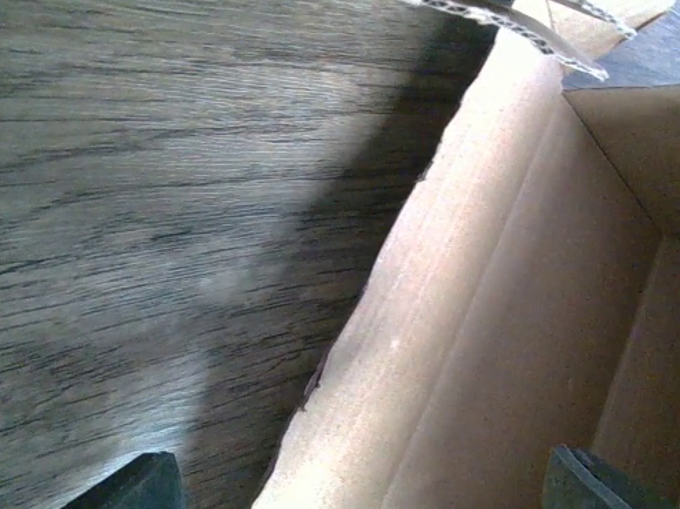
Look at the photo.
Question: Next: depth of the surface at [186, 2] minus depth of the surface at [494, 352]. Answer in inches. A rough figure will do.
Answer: -2 inches.

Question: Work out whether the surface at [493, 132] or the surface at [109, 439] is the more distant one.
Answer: The surface at [493, 132].

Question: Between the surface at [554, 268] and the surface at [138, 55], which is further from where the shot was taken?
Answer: The surface at [554, 268].

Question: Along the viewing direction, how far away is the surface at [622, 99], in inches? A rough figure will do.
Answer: 6 inches.

